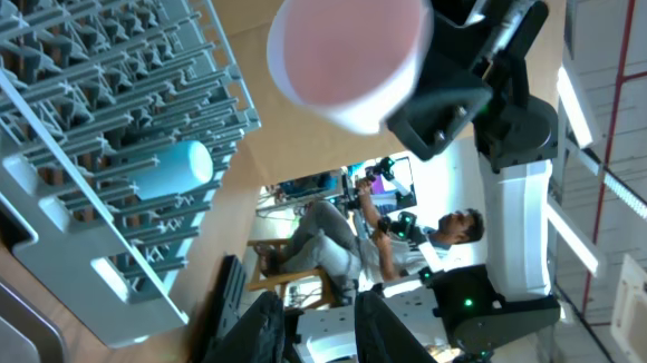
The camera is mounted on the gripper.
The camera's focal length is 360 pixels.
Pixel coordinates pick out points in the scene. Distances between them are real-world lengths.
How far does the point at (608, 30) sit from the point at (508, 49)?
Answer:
Roughly 146.9 in
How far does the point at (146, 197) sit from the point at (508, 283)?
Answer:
Roughly 17.7 in
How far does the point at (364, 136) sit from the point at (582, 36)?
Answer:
Roughly 125.7 in
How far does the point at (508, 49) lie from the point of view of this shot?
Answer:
Roughly 12.6 in
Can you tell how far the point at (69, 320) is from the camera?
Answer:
Roughly 13.7 in
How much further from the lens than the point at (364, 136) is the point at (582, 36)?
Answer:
Roughly 84.0 in
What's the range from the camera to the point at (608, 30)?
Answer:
Roughly 121.1 in
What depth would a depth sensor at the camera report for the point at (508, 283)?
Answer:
Roughly 16.8 in
